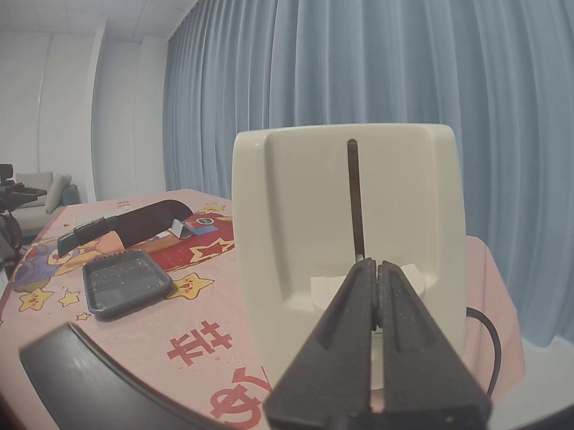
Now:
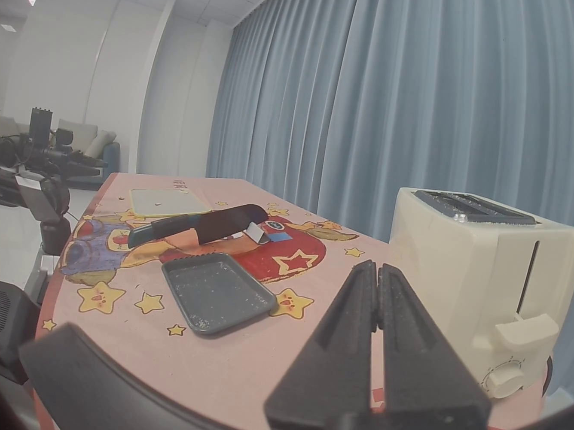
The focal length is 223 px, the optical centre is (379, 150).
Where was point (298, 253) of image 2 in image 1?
[218, 241]
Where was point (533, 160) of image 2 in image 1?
[472, 112]
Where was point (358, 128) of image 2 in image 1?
[296, 114]
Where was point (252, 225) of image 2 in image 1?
[175, 222]
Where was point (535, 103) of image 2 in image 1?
[466, 55]
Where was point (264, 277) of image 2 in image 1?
[174, 266]
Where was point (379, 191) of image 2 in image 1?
hidden
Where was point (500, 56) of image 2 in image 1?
[425, 15]
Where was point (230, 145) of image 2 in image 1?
[182, 161]
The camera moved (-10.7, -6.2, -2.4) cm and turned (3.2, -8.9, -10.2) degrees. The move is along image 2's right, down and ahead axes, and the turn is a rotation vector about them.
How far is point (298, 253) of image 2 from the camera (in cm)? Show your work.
Same point in image 1: (218, 241)
Lens distortion: too large to triangulate
Depth by eye: about 38.0 cm
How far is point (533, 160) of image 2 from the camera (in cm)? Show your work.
Same point in image 1: (472, 112)
Lens distortion: too large to triangulate
Depth by eye: about 73.0 cm
